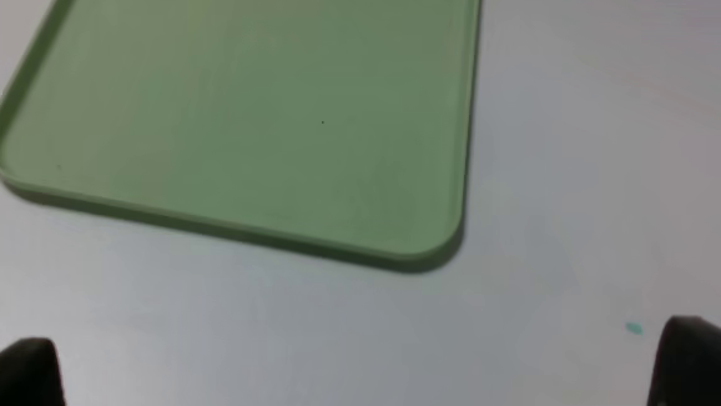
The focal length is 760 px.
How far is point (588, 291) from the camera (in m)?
0.392
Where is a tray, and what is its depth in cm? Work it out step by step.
Location: (248, 66)
Edges: (33, 43), (471, 81)
Size in the image = √((471 − 33)² + (81 − 43)²) = 440 px
Actual size ≈ 26.2 cm
Distance = focal length × actual size / size in the image = 760 × 26.2 / 440 = 45.3 cm
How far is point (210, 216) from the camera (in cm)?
39.6
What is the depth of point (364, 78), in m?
0.460
